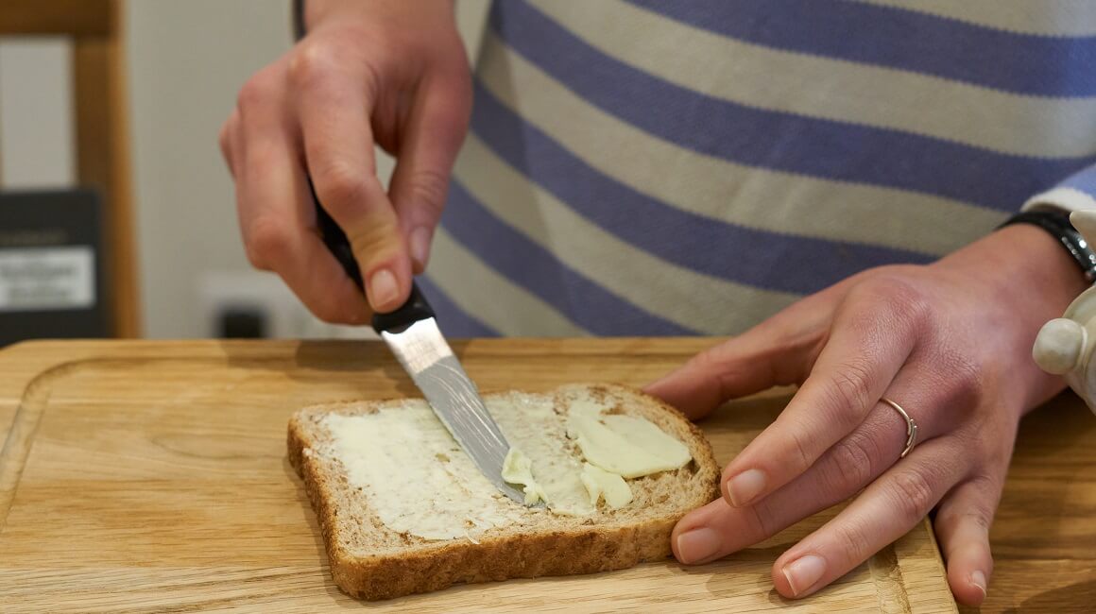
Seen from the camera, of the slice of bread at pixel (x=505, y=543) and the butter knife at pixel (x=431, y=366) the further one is the butter knife.
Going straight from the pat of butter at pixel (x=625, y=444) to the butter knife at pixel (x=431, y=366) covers 68 millimetres.
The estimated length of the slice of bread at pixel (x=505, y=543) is 108 millimetres.
